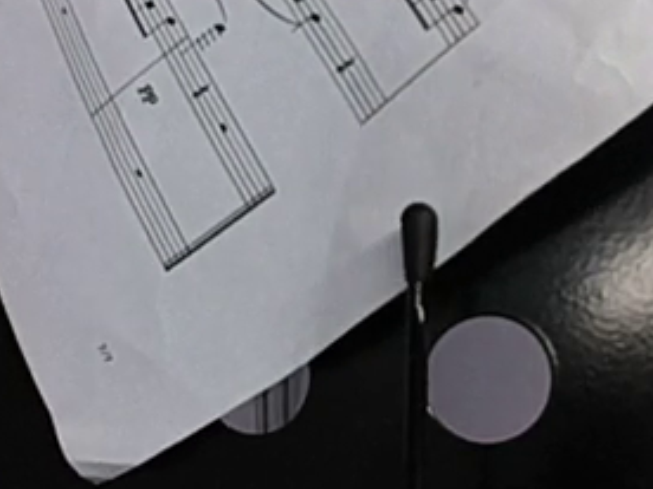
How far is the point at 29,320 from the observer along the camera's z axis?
17.2 centimetres

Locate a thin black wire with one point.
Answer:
[419, 348]

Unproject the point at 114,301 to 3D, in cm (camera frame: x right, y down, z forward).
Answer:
(-4.4, 1.2, 16.3)

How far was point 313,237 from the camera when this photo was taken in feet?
0.48

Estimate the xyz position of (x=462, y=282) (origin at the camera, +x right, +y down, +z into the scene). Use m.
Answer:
(0.025, 0.007, 0.148)

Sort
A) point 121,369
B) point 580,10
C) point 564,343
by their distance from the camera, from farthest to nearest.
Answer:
point 121,369 > point 564,343 > point 580,10

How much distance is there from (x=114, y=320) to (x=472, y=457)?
76mm

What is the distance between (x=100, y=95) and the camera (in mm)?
165

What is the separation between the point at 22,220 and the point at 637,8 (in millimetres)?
135

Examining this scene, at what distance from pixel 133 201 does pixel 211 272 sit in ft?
0.07

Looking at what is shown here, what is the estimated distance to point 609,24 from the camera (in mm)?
118

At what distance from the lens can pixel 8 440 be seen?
170 mm

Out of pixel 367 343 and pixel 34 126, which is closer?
pixel 367 343

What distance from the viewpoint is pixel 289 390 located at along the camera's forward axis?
15.3 cm

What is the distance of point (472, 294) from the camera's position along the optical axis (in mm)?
147

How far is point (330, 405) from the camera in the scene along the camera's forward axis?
0.15 m

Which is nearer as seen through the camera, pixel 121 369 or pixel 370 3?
pixel 370 3

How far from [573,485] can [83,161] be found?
0.386 feet
